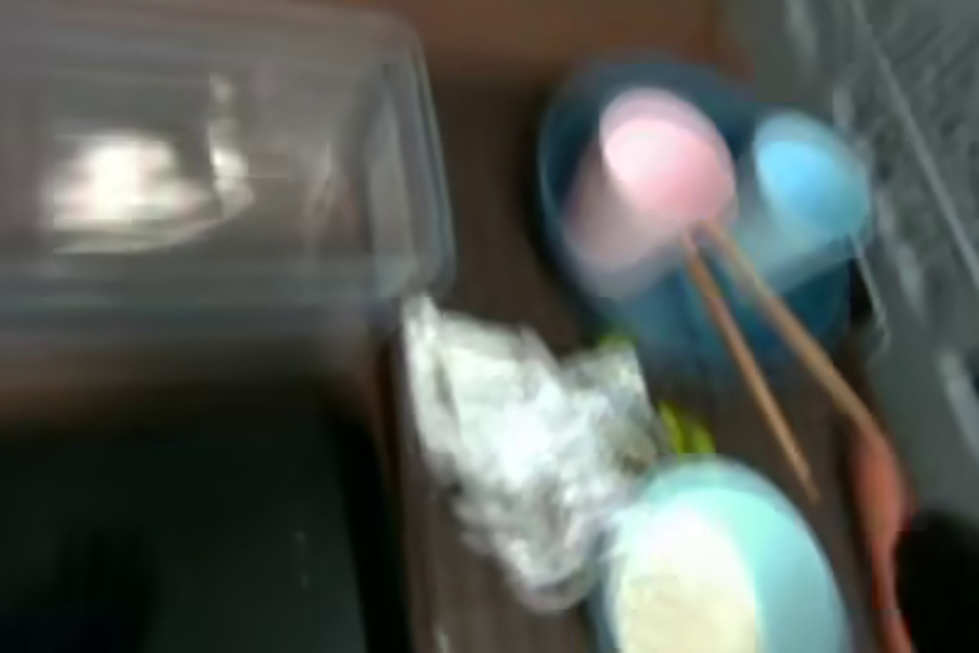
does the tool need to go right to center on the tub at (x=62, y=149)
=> No
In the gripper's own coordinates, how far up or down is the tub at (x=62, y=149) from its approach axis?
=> It's 4.2 centimetres down in the gripper's frame.
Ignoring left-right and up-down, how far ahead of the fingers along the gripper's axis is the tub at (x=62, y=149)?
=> Something like 29.2 centimetres.
